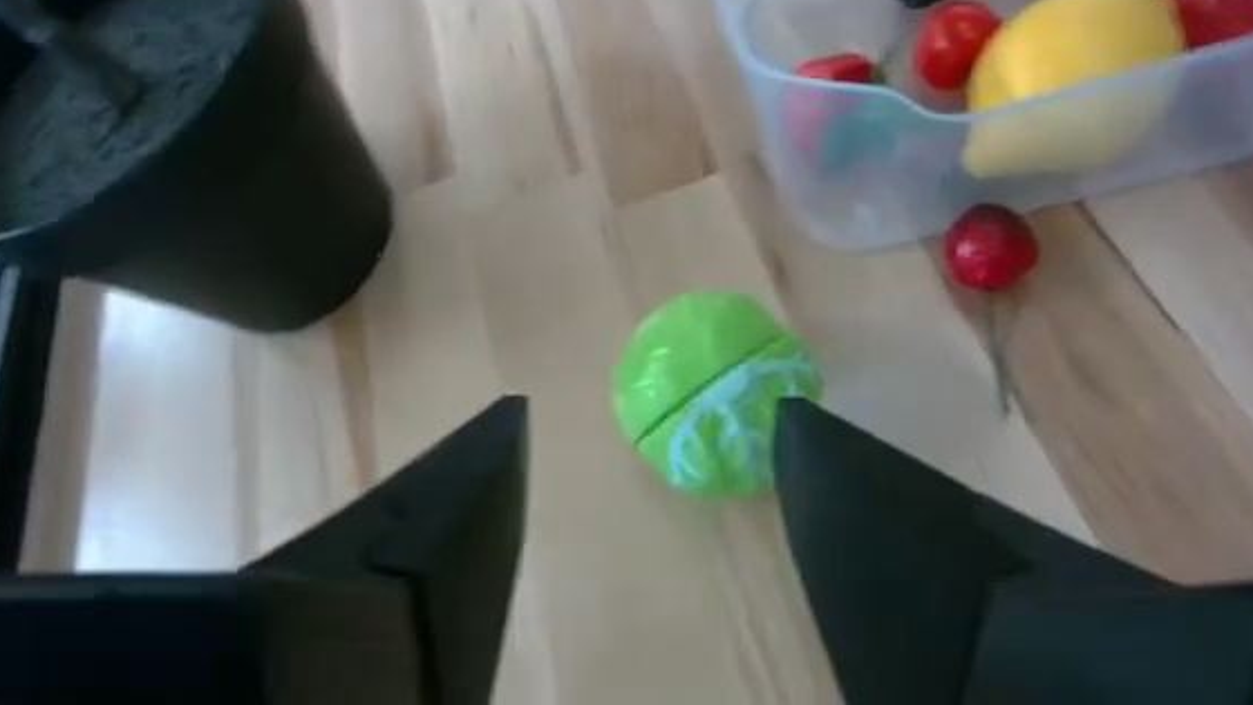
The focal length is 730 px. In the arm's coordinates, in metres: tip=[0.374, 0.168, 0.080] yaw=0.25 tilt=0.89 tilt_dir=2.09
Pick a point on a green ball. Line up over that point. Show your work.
Green ball: at (712, 392)
Where the gripper would land: (749, 539)
Offset right in the image ≈ -0.001 m
Offset up in the image ≈ 0.026 m
Image right, in the arm's axes = (cos(yaw), sin(yaw)) = (cos(0.25), sin(0.25)) = (0.969, 0.247)
Image up, in the arm's axes = (-sin(yaw), cos(yaw)) = (-0.247, 0.969)
Move = offset right × image right + offset up × image up = -0.001 × (0.969, 0.247) + 0.026 × (-0.247, 0.969) = (-0.007, 0.025) m
Target = tip + move = (0.374, 0.168) + (-0.007, 0.025) = (0.367, 0.193) m
Distance to move = √((-0.007)² + 0.025²) = 0.026 m
Lined up to begin with (within 0.02 m)? 0.026 ≥ 0.02, so no
